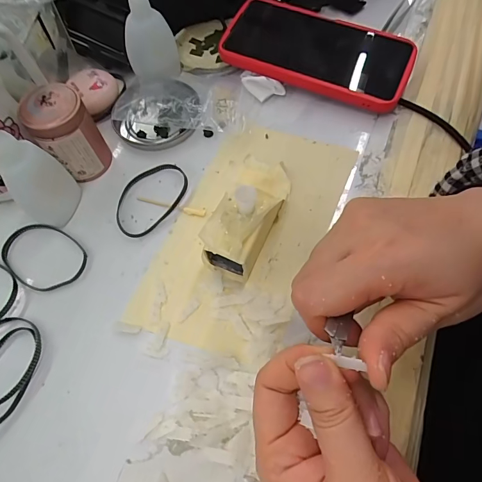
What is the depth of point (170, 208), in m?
0.298
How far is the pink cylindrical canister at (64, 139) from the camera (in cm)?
29.3
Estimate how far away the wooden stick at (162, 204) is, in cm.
29.9
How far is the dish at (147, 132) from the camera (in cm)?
33.3
